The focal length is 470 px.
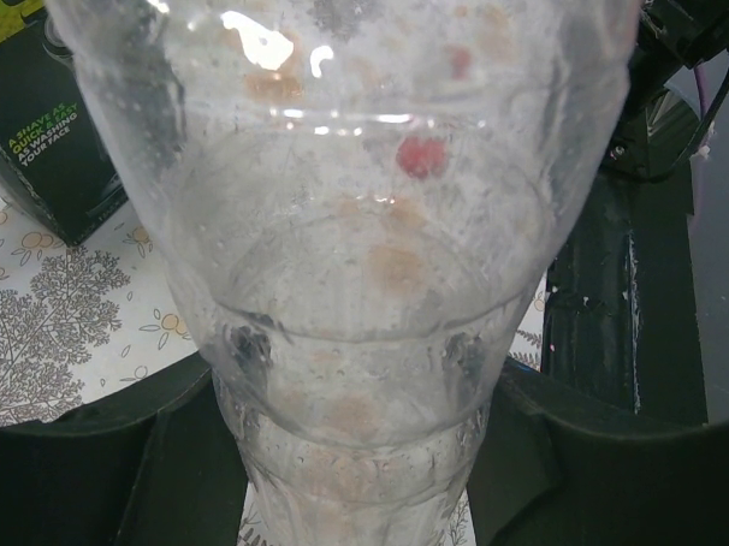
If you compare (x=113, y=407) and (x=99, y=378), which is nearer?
(x=113, y=407)

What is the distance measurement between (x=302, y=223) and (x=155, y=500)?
0.163ft

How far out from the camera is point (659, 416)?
315mm

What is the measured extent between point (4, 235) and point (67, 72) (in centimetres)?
12.7

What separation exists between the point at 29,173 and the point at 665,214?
44.7 cm

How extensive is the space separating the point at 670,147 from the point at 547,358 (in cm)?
24.7

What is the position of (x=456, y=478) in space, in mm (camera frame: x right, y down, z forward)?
(19, 43, 99)

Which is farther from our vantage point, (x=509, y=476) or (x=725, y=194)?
(x=725, y=194)

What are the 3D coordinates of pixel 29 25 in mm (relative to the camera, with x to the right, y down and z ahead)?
(-125, -92, 173)

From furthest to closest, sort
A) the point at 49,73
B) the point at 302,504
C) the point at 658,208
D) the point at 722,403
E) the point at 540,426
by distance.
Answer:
the point at 658,208 → the point at 722,403 → the point at 49,73 → the point at 302,504 → the point at 540,426

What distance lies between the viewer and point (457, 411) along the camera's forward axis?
0.086 m

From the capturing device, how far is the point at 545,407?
0.080m

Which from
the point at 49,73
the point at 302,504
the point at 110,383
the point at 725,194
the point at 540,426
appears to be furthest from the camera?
the point at 725,194

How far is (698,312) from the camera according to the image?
0.362 meters

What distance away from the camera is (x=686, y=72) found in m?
0.475

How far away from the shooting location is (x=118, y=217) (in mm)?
291

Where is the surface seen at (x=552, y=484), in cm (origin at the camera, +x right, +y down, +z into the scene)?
(2.7, 3.1, 6.8)

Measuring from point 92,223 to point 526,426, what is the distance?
0.911 feet

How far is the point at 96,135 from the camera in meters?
0.239

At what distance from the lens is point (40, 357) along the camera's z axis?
0.249m

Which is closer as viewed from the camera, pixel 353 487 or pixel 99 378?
pixel 353 487

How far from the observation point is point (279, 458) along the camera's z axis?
9.0 cm
